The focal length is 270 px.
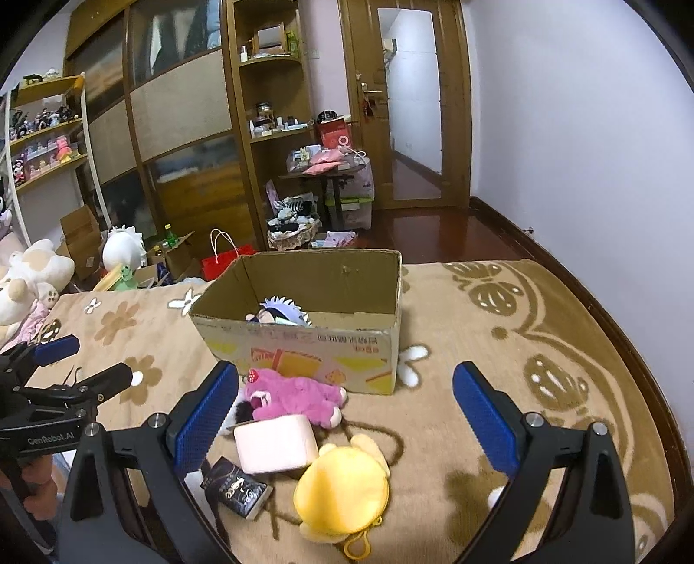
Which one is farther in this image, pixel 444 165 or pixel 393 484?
pixel 444 165

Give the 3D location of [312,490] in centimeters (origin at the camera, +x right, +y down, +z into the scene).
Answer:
(-2.8, 16.8, 17.5)

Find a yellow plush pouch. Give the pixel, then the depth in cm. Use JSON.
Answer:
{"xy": [345, 488], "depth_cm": 17.4}

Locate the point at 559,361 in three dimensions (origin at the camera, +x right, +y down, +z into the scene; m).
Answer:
(0.297, 0.102, 0.275)

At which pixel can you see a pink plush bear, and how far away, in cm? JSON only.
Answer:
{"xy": [295, 393], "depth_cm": 25.3}

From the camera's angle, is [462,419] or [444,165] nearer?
[462,419]

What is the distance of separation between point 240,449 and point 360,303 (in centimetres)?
26.0

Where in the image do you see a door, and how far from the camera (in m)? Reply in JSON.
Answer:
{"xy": [412, 109], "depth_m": 1.585}

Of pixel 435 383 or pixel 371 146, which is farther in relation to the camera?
pixel 371 146

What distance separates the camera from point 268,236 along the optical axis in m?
1.35

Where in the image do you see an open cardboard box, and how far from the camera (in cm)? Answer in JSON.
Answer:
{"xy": [304, 343], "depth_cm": 25.8}

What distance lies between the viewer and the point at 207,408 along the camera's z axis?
77 mm

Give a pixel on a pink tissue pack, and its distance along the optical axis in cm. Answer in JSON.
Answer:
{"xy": [276, 443], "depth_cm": 20.6}

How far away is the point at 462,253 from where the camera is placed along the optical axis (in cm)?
146.2

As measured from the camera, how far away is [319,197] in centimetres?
158.1

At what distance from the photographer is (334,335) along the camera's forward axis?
0.792ft

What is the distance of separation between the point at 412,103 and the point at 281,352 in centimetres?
197.5

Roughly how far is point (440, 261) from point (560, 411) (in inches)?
48.95

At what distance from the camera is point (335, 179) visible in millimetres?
1258

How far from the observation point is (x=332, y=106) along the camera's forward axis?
1519 millimetres

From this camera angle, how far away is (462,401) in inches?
3.74

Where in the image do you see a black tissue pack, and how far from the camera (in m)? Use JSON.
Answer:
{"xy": [237, 488], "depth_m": 0.191}

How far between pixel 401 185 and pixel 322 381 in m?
1.95
